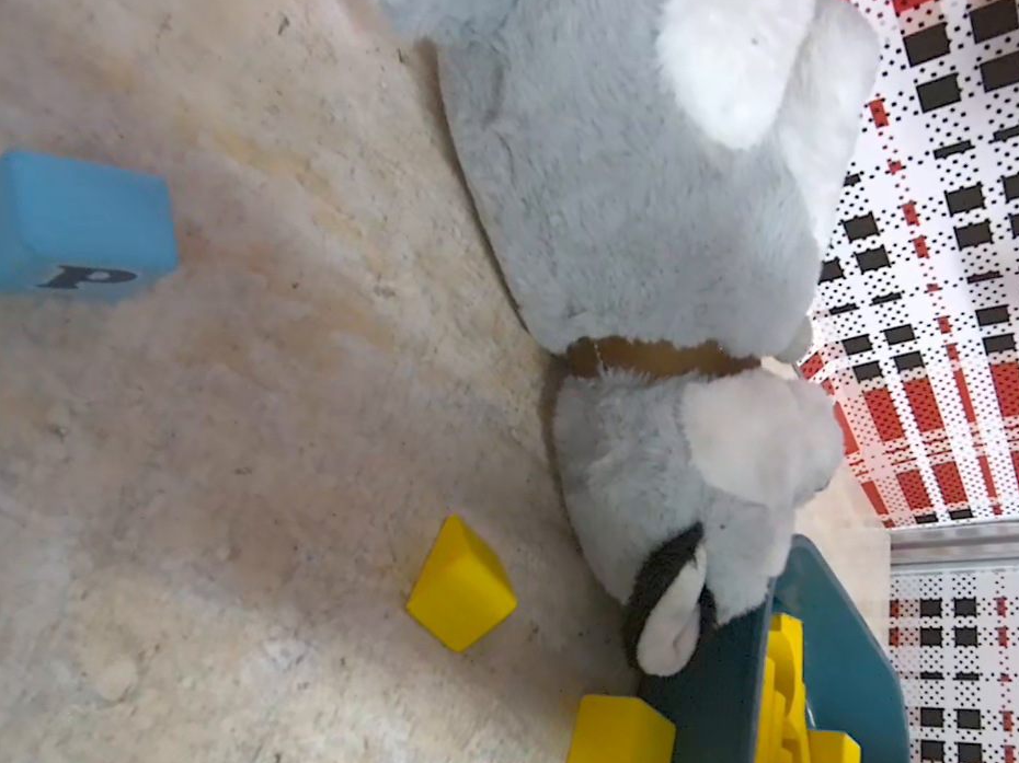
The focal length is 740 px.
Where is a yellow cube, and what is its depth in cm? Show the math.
Pixel: (619, 732)
Edge pixels: (573, 733), (672, 752)
Size in the image = sqrt((672 - 573)^2 + (752 - 733)^2) = 101 px
True size: about 4.1 cm
Distance from the camera = focal length * true size / size in the image = 740 * 4.1 / 101 = 30.0 cm
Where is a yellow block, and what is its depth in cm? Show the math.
Pixel: (458, 605)
Edge pixels: (422, 624), (492, 552)
Size in the image = sqrt((492 - 422)^2 + (624 - 552)^2) = 100 px
True size: about 3.1 cm
Distance from the camera = focal length * true size / size in the image = 740 * 3.1 / 100 = 22.9 cm
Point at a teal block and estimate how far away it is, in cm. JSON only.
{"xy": [71, 231], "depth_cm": 14.2}
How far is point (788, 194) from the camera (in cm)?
25.8
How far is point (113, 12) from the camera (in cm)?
18.0
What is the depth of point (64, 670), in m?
0.158
